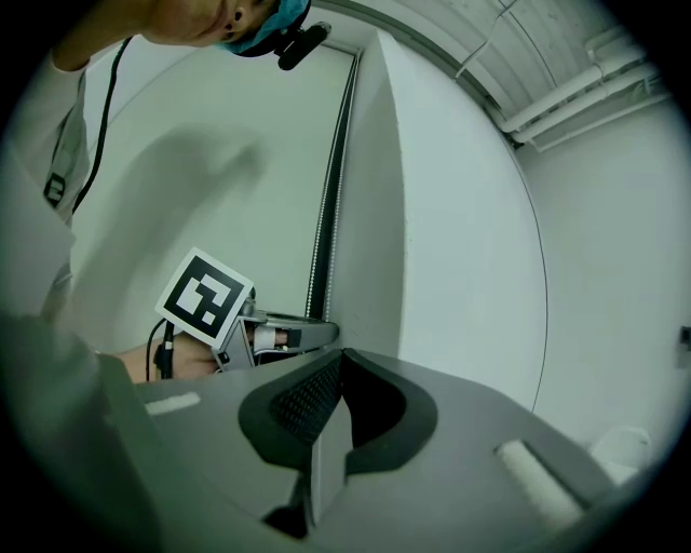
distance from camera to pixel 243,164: 0.247 meters
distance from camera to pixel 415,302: 0.098 meters
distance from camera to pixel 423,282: 0.103 meters
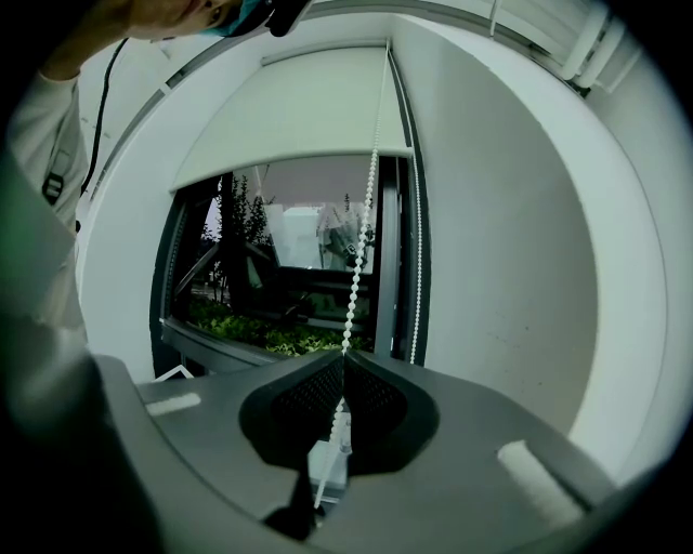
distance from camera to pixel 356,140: 0.274 meters
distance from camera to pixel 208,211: 0.518 meters
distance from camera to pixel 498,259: 0.102 meters
